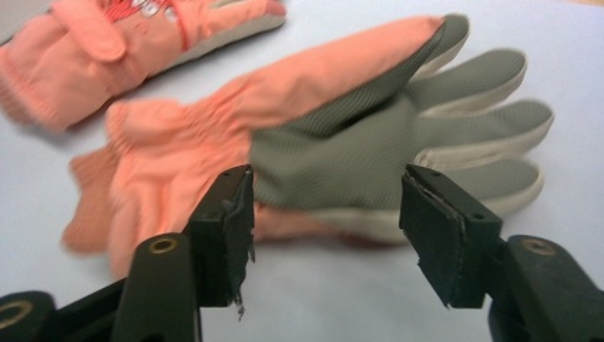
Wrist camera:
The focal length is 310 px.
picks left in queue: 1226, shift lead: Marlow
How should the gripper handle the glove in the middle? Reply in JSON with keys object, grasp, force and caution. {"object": "orange and grey glove", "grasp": "pinch a fold of fabric across the palm or gathered wrist", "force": "light to moderate", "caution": "soft fabric will sag and shift, so check the hold before lifting"}
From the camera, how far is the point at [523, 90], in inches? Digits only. 7.7
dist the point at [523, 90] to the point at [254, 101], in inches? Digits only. 6.9
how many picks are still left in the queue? 1226 picks
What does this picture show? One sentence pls A two-fingered gripper is poised over an orange and grey glove on a pale surface, with another similar glove behind it.
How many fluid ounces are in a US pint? 16 fluid ounces
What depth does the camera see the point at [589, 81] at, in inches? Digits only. 7.7
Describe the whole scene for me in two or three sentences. Two orange and grey gloves lie on a pale, plain surface. One is palm up in the middle with its fingers pointing right, and the other is partly cut off at the top left with a red design on it. Two dark gripper fingers come in from the bottom corners, on either side of the nearer glove.
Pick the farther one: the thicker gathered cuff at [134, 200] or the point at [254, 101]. point at [254, 101]
